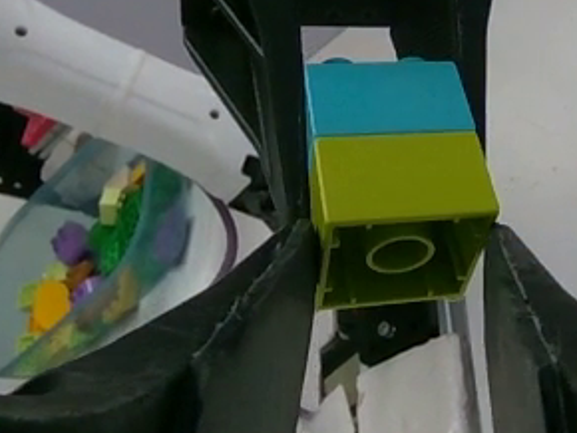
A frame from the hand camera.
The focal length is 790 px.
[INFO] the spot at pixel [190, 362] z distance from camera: 0.085 metres
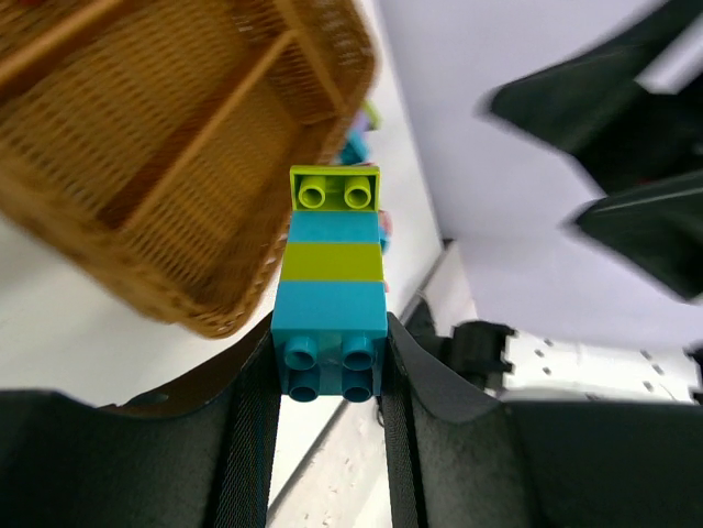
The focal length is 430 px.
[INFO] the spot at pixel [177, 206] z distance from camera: 0.325 metres
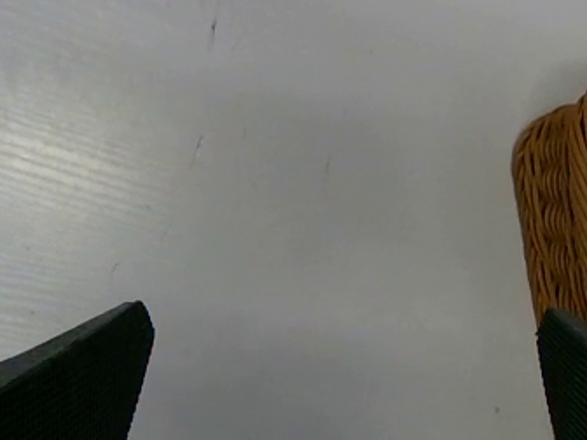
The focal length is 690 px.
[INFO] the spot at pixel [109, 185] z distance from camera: 0.317 metres
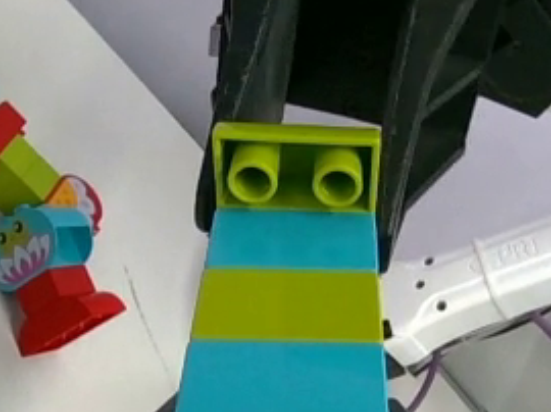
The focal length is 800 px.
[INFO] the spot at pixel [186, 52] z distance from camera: 0.789 metres
